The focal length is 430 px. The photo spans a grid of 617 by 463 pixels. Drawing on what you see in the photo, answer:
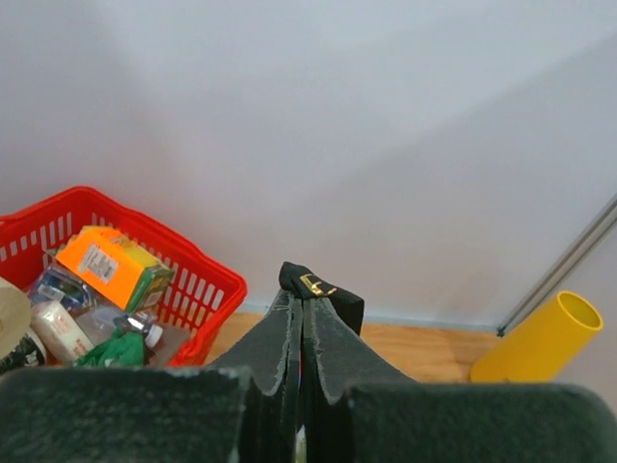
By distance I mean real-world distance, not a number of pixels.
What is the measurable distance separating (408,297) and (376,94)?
1.609 feet

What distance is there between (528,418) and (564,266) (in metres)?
1.08

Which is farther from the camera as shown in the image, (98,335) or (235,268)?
(235,268)

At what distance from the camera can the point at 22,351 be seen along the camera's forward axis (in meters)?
0.54

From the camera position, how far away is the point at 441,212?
0.83 meters

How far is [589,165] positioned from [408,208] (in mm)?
348

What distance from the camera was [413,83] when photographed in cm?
65.4

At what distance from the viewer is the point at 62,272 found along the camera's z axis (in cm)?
59.1

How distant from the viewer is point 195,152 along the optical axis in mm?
678

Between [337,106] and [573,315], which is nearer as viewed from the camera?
[337,106]

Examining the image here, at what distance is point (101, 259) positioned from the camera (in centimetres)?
58.8

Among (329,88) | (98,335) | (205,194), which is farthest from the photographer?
(205,194)

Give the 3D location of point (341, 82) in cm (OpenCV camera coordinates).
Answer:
(4.8, -21.9, 63.9)

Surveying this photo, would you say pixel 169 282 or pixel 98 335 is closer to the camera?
pixel 98 335

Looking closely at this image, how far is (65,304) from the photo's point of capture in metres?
0.57

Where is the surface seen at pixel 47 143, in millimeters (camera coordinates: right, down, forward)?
(-385, -129, 633)

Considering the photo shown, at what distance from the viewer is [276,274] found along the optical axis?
0.87m

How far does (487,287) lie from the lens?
99.5 cm

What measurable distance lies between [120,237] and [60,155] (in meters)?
0.16

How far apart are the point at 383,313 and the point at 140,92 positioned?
0.68 meters

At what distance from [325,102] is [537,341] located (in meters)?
0.57

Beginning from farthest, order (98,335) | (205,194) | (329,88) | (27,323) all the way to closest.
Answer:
(205,194) → (329,88) → (98,335) → (27,323)

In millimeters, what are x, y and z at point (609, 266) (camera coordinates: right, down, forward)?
(617, 71, 881)
